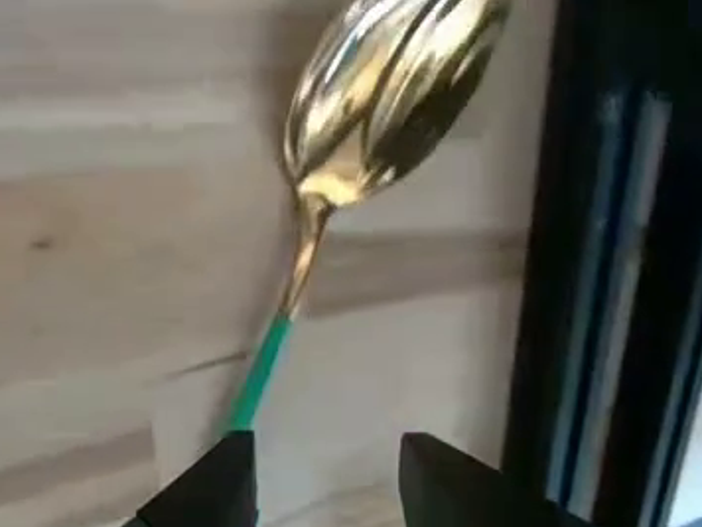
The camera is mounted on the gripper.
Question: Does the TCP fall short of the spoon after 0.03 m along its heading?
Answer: Yep

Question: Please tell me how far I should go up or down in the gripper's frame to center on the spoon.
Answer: 0.066 m up

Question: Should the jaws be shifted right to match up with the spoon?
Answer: Yep

